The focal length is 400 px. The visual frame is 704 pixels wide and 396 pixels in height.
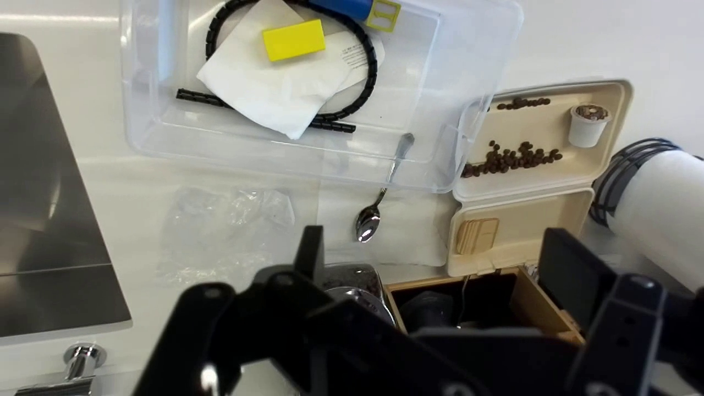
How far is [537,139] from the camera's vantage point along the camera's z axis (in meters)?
0.58

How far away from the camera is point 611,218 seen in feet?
2.15

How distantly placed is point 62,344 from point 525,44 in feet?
2.49

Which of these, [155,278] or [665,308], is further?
[155,278]

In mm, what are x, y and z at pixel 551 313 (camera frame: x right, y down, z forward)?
(292, 171, 602)

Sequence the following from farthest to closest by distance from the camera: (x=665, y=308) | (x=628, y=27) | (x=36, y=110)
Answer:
(x=628, y=27)
(x=36, y=110)
(x=665, y=308)

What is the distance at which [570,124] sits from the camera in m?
0.58

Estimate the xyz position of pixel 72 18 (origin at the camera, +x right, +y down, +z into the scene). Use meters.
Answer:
(-0.277, -0.177, 0.396)

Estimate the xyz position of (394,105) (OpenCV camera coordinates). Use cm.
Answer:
(4.9, -11.8, 50.6)

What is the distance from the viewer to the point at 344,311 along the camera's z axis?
93 millimetres

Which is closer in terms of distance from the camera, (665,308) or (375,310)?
(665,308)

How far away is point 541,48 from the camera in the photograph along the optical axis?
0.51 meters

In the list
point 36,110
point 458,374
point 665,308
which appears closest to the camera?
point 458,374

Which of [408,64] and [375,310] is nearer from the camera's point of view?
[408,64]

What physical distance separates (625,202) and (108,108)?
719 millimetres

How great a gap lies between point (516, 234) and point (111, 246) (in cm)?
59.2

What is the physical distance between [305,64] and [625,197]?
20.63 inches

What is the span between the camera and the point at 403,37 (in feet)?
1.53

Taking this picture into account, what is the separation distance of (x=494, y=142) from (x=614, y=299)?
1.623 ft

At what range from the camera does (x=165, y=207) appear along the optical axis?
20.35 inches

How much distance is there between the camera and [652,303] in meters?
0.10

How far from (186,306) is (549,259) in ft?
0.41

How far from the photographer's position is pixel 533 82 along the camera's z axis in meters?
0.54
